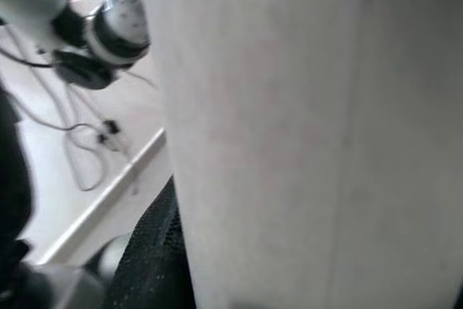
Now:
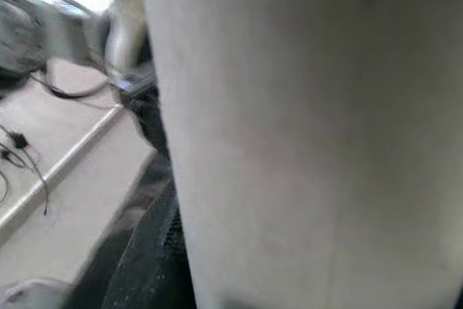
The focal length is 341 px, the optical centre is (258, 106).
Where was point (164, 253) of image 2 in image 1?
on the gripper
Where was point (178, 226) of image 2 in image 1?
on the gripper
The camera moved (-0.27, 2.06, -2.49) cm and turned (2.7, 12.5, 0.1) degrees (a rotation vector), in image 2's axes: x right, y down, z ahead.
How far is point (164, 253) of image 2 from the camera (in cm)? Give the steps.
Same point in image 1: it moves with the camera, so can't triangulate
Depth by eye ≈ 6.1 cm
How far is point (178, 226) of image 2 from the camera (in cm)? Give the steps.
Same point in image 1: it moves with the camera, so can't triangulate
Depth by eye ≈ 6.5 cm
